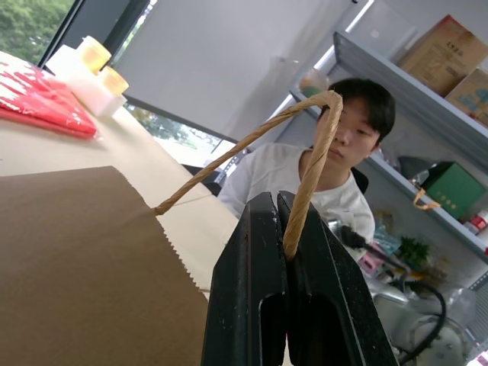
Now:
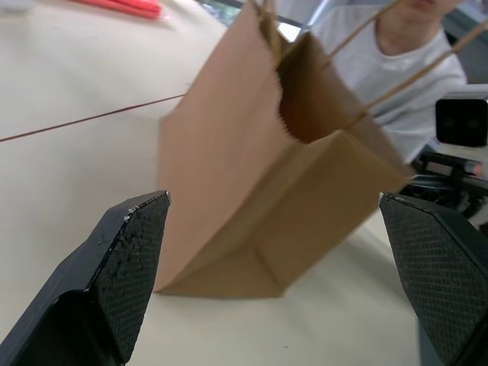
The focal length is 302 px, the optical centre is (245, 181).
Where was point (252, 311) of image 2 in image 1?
out of view
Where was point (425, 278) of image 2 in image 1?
on the gripper
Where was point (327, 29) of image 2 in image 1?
[259, 160]
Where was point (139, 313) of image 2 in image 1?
on the gripper
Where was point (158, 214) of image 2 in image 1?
on the gripper
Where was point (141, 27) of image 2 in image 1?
[71, 146]
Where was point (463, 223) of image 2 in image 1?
on the gripper
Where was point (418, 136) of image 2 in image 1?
hidden
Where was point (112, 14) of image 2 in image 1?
[41, 131]
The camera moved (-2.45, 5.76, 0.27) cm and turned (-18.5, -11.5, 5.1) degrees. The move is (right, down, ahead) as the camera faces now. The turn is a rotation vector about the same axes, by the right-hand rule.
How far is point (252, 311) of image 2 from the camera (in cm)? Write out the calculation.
Match in image 1: out of view, so can't triangulate
Depth ≈ 22.7 cm
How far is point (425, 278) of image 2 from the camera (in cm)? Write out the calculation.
Match in image 1: it moves with the camera, so can't triangulate
Depth ≈ 7.6 cm
